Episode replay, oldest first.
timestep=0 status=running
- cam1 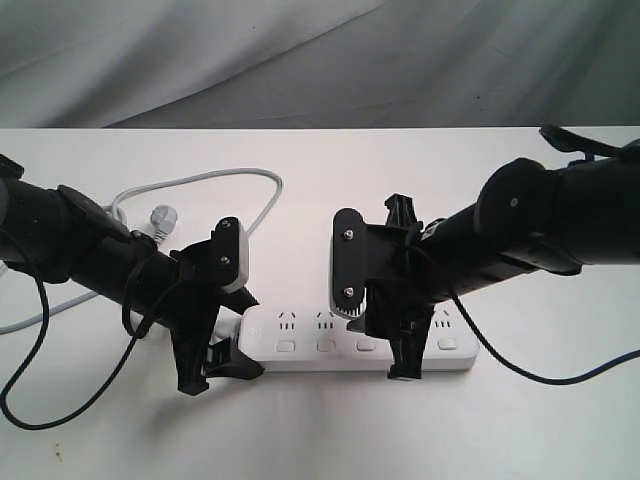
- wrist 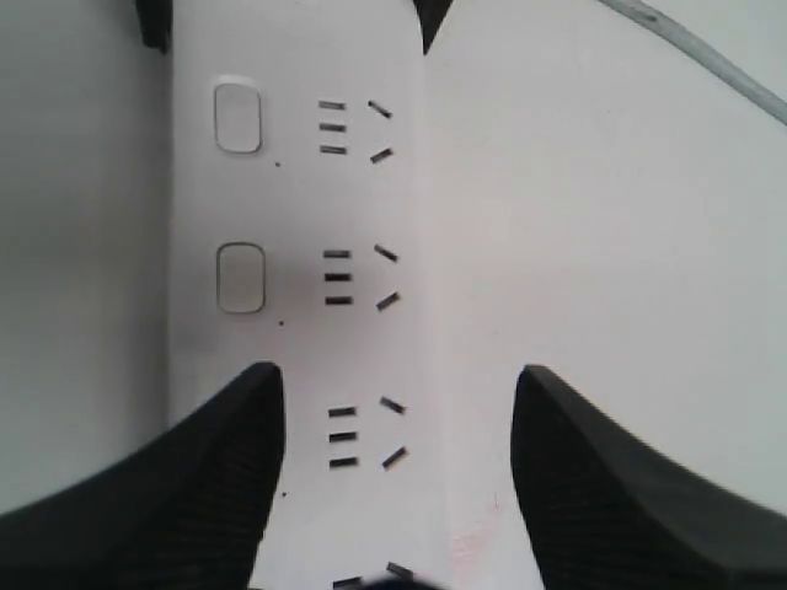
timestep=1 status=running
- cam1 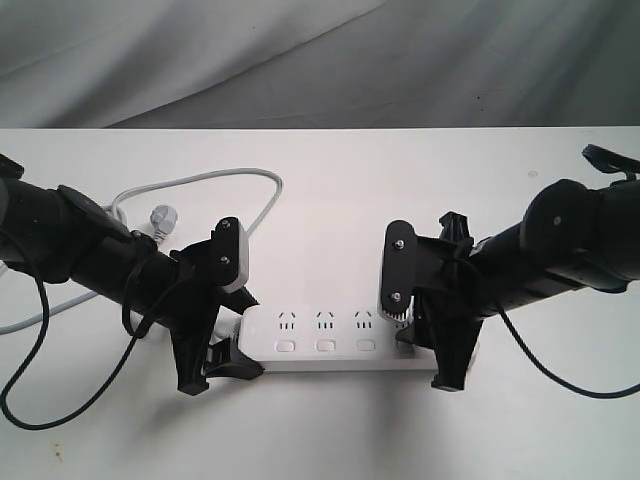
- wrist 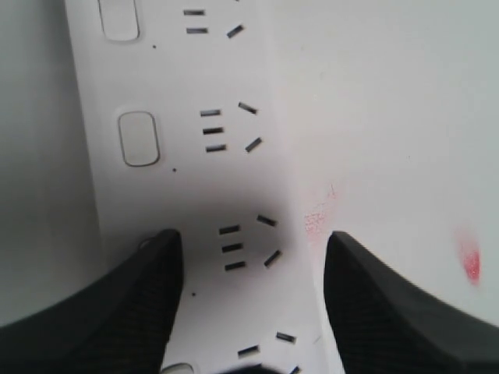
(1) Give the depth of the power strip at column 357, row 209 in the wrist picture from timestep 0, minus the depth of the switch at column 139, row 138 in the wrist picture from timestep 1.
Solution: 4.1 centimeters.
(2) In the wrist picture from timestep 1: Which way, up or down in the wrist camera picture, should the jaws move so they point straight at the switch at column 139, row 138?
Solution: Up.
